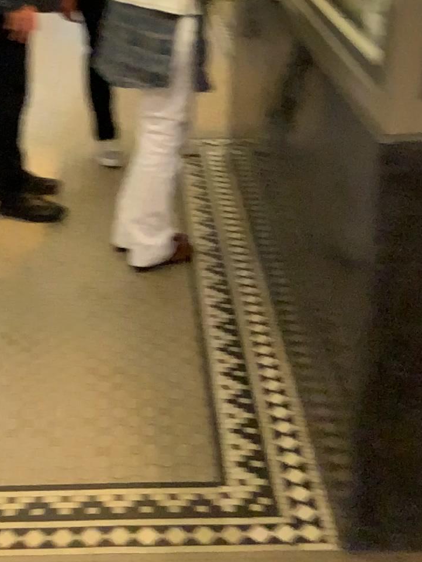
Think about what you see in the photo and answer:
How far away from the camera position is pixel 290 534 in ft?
6.92

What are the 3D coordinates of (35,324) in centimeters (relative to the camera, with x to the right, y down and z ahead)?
(-54, 13, 287)

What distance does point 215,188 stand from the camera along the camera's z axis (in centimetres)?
380

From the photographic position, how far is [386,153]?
1662mm

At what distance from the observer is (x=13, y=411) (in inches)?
97.5

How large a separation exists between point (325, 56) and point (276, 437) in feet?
3.18

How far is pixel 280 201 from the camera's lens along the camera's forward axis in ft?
8.50

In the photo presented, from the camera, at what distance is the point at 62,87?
15.1ft

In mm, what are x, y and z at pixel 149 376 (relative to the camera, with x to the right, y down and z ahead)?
(-173, 268, 2637)

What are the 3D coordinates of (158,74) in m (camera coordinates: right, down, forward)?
(-0.16, -0.62, 2.77)

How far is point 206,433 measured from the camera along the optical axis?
241 cm

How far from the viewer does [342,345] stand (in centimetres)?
193

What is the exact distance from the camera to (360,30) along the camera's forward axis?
1963 millimetres
